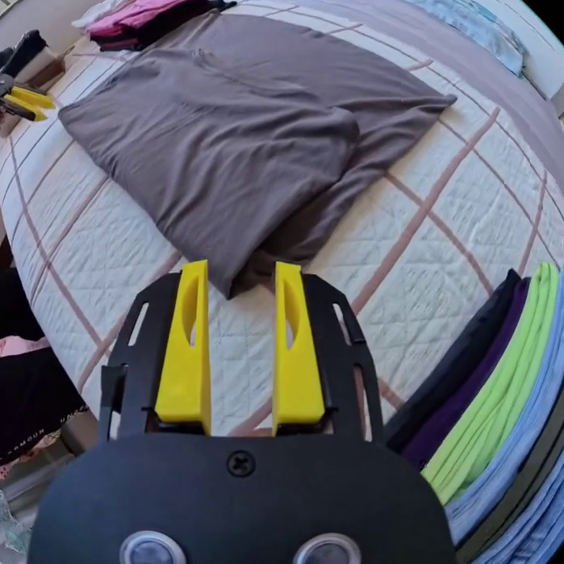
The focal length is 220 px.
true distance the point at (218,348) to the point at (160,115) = 308 millimeters
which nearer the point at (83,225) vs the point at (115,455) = the point at (115,455)
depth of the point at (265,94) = 231 millimeters
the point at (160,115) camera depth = 230 millimeters
